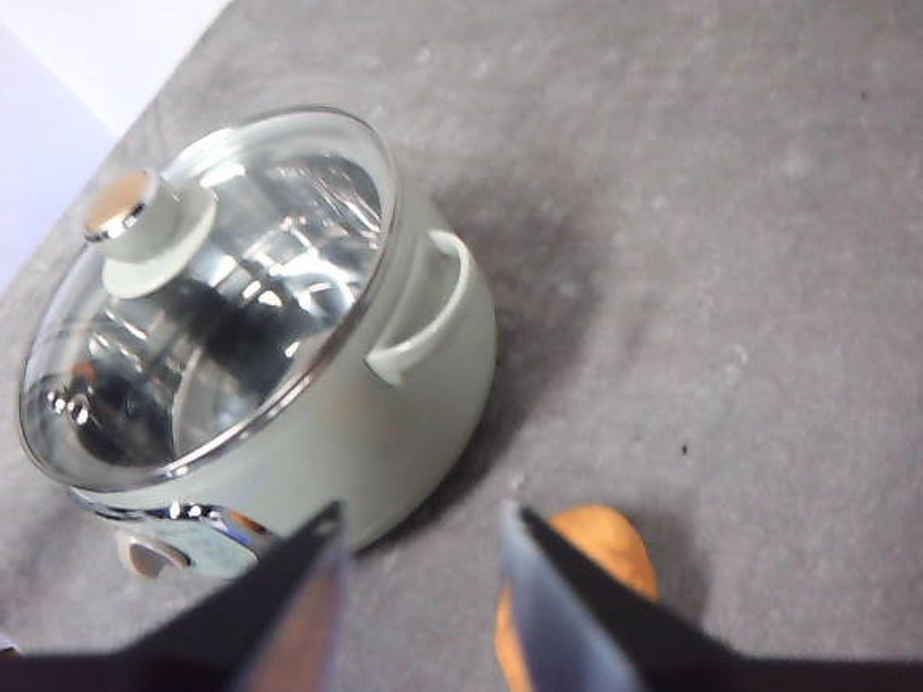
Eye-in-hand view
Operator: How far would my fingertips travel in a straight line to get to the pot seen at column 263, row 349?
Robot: It measures 14.7 in.
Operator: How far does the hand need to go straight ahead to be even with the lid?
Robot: 13.6 in.
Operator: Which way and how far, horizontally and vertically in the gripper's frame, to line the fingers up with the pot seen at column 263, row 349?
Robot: Go 4.3 in to the left and 3.3 in down.
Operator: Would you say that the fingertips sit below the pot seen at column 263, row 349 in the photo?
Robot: Yes.
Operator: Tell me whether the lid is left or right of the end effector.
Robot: From what I can see, left.
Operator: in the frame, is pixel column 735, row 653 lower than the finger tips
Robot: Yes.
